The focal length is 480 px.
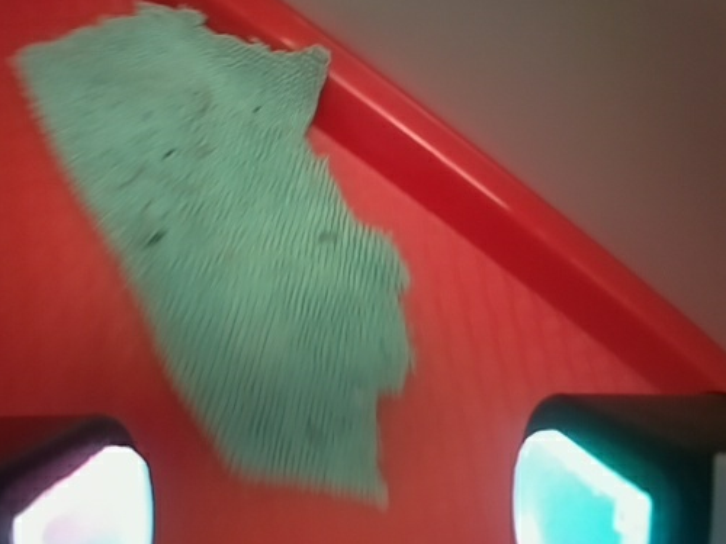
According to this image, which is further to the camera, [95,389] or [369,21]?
[369,21]

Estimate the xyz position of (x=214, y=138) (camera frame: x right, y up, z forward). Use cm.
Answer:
(-4.4, 4.0, 13.8)

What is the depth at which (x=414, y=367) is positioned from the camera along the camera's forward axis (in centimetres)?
15.1

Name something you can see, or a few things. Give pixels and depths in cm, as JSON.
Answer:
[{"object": "cloth", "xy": [235, 267], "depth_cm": 13.4}]

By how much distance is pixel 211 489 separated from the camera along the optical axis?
0.130 metres

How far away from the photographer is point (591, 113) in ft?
0.603

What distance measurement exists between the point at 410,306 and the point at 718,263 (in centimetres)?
13.2

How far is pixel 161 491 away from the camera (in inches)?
4.95

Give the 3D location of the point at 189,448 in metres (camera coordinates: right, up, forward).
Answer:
(-0.048, -0.050, 0.129)

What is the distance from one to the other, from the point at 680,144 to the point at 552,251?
86 mm

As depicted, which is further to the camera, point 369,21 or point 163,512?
point 369,21

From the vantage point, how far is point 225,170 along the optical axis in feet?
0.451

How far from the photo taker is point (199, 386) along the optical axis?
129mm

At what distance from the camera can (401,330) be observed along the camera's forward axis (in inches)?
5.86

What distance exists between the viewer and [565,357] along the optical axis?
16.7 cm

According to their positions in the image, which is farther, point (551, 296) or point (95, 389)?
point (551, 296)

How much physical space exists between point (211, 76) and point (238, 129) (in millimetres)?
19

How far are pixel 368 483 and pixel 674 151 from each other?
0.173 metres
